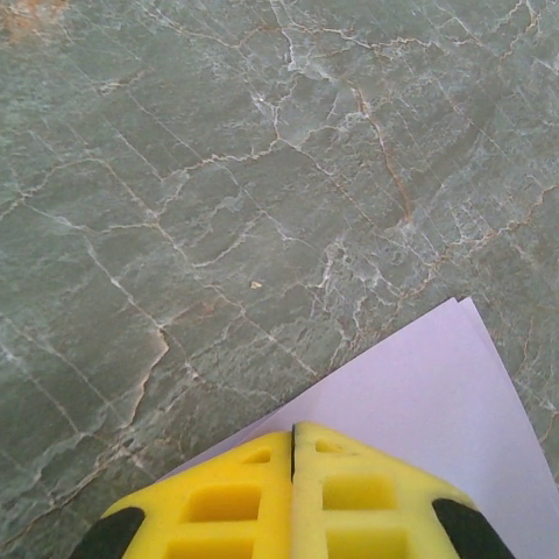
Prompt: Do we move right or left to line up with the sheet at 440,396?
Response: right

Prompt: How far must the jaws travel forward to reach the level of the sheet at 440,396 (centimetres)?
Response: 2.5 cm

